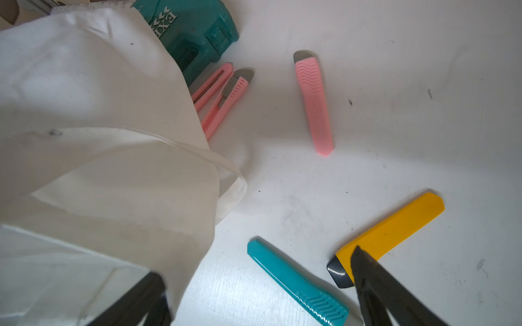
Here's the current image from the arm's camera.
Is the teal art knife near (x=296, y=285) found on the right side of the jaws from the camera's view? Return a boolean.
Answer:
true
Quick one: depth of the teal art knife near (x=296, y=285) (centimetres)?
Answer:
23.2
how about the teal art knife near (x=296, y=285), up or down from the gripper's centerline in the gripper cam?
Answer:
down
